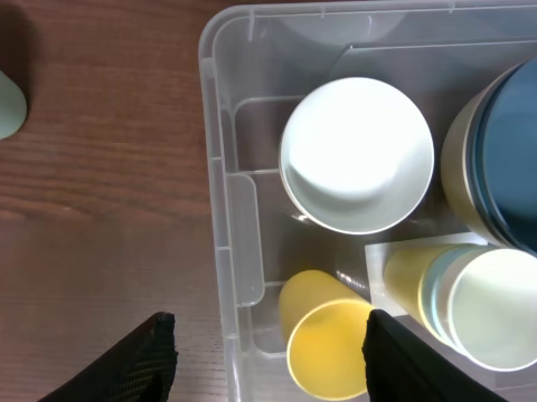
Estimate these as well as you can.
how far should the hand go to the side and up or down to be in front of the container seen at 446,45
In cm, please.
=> Shift 13.6 cm to the right and 5.9 cm up.
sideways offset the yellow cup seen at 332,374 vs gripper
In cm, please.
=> Best guess: 4.6 cm to the right.
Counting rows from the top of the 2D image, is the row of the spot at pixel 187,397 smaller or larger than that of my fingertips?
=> The row number is larger for the spot at pixel 187,397.
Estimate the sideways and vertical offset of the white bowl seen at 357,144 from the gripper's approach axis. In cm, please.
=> The in-plane displacement from the gripper axis to the white bowl seen at 357,144 amounts to 8.5 cm to the right and 2.4 cm down.
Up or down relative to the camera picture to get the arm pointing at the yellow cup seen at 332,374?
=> Down, toward the yellow cup seen at 332,374.
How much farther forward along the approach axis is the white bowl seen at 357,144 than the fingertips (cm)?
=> 24.2 cm.
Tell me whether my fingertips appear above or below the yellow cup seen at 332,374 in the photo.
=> In the photo, the fingertips are above the yellow cup seen at 332,374.
